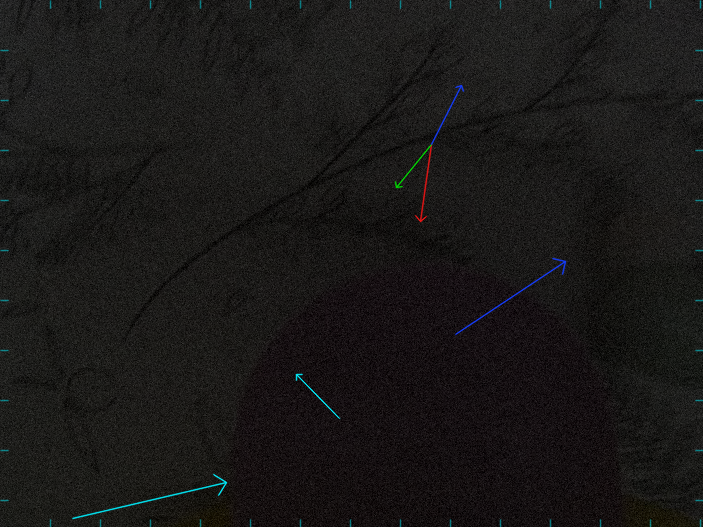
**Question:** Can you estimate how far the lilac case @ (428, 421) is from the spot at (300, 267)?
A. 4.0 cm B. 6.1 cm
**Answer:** A.

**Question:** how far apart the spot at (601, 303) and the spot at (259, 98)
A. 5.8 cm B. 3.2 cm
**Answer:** A.

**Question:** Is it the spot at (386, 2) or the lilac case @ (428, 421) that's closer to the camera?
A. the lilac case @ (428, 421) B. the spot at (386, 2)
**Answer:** A.

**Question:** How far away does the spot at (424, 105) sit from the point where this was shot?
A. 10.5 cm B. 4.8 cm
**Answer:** A.

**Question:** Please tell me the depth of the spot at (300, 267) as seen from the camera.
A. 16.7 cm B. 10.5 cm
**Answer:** B.

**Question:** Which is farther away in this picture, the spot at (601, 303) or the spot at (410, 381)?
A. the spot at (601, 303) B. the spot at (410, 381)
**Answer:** A.

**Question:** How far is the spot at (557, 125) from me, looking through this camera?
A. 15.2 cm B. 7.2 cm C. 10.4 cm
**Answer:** C.

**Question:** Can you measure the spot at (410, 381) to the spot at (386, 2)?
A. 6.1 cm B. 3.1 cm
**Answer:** A.

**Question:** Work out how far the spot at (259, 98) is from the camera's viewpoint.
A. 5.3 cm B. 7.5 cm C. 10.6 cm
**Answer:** C.

